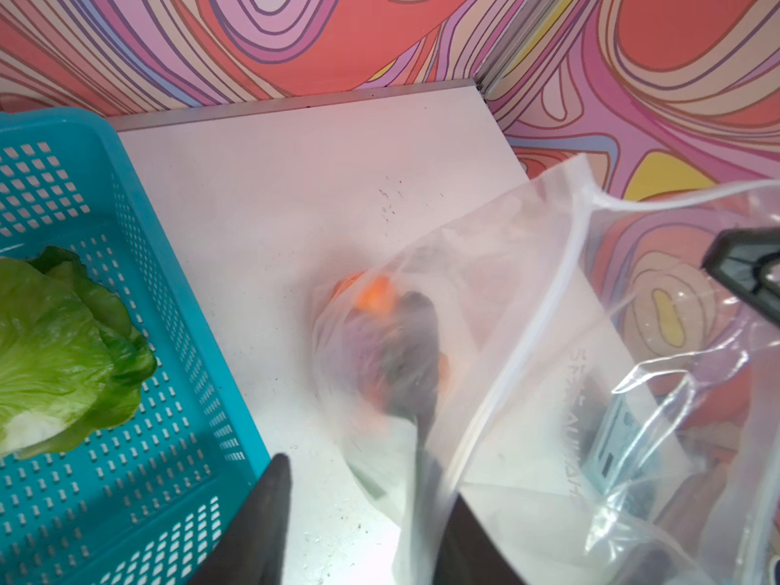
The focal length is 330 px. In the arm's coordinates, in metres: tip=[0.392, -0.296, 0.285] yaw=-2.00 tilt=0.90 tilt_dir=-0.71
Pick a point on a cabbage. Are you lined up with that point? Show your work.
Cabbage: at (24, 368)
Going straight down, the gripper lands at: (263, 444)
Offset right in the image ≈ -0.171 m
Offset up in the image ≈ 0.050 m
Image right, in the arm's axes = (cos(yaw), sin(yaw)) = (cos(-2.00), sin(-2.00)) = (-0.416, -0.909)
Image up, in the arm's axes = (-sin(yaw), cos(yaw)) = (0.909, -0.416)
Move = offset right × image right + offset up × image up = -0.171 × (-0.416, -0.909) + 0.050 × (0.909, -0.416) = (0.117, 0.135) m
Target = tip + move = (0.392, -0.296) + (0.117, 0.135) = (0.509, -0.161) m
Length of the move = √(0.117² + 0.135²) = 0.179 m
Lined up (within 0.02 m)? 0.179 ≥ 0.02, so no
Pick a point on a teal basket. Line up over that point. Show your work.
Teal basket: at (114, 513)
Going straight down, the gripper lands at: (263, 444)
Offset right in the image ≈ -0.119 m
Offset up in the image ≈ -0.048 m
Image right, in the arm's axes = (cos(yaw), sin(yaw)) = (cos(-2.00), sin(-2.00)) = (-0.416, -0.909)
Image up, in the arm's axes = (-sin(yaw), cos(yaw)) = (0.909, -0.416)
Move = offset right × image right + offset up × image up = -0.119 × (-0.416, -0.909) + (-0.048) × (0.909, -0.416) = (0.006, 0.128) m
Target = tip + move = (0.392, -0.296) + (0.006, 0.128) = (0.398, -0.168) m
Length of the move = √(0.006² + 0.128²) = 0.128 m
Lined up before the move (within 0.02 m)? 0.128 ≥ 0.02, so no
